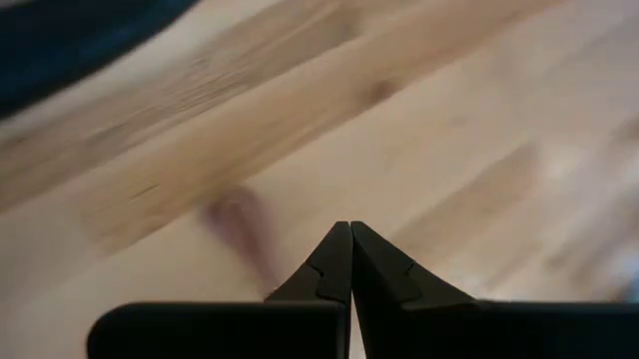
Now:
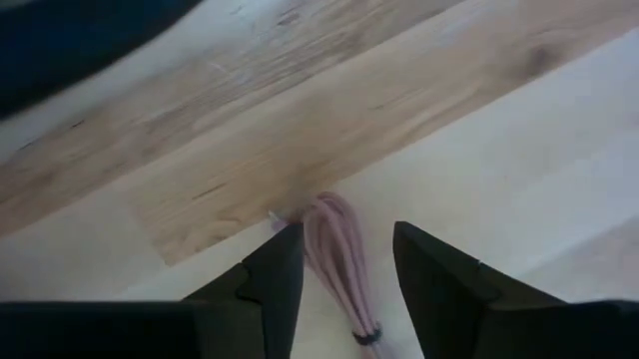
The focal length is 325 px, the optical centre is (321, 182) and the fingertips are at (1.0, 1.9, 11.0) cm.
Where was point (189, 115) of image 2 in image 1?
[123, 132]
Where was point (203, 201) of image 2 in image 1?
[139, 200]
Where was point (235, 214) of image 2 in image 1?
[164, 210]
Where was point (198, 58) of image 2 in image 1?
[131, 88]
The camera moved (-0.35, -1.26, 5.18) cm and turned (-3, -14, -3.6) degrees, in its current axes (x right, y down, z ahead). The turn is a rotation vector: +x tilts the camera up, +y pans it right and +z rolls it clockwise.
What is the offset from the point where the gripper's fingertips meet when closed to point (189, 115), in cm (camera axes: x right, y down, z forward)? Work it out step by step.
Match in image 1: (123, 132)
Lens distortion: small
Without the rotation = (123, 132) rotated by (3, 14, 3.6) degrees = (222, 112)
Disparity in x = 222 - 189 = 33 px
Pixels from centre = 222 - 321 = -99 px
Depth = (focal length × move right - pixels from centre × move ahead) / disparity = (325 × (-0.35) - (-99) × 5.18) / 33 = (-113.75 - (-512.82)) / 33 = 399.07 / 33 = 12.1 cm
Right of the camera = (x - centre x) × depth / focal length = (189 - 321) × 12.1 / 325 = -4.9 cm
Down from the camera = (y - centre y) × depth / focal length = (115 - 182) × 12.1 / 325 = -2.5 cm
From the fingertips = (right, down, depth) - fingertips = (-4.9, -2.5, 12.1) - (1.0, 1.9, 11.0) = (-5.9, -4.4, 1.1) cm
Would the fingertips close on that exact spot? no
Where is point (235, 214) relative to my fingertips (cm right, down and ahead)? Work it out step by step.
Match in image 1: (164, 210)
Lens distortion: small
Without the rotation = (164, 210) rotated by (3, 14, 3.6) degrees = (253, 185)
Disparity in y = 185 - 214 = -29 px
Pixels from centre = 185 - 182 = 3 px
Depth = (focal length × move down - pixels from centre × move ahead) / disparity = (325 × (-1.26) - 3 × 5.18) / (-29) = (-409.5 - 15.54) / (-29) = -425.04 / (-29) = 14.7 cm
Right of the camera = (x - centre x) × depth / focal length = (235 - 321) × 14.7 / 325 = -3.9 cm
Down from the camera = (y - centre y) × depth / focal length = (214 - 182) × 14.7 / 325 = 1.4 cm
From the fingertips = (right, down, depth) - fingertips = (-3.9, 1.4, 14.7) - (1.0, 1.9, 11.0) = (-4.9, -0.5, 3.7) cm
Would the fingertips close on that exact spot? no
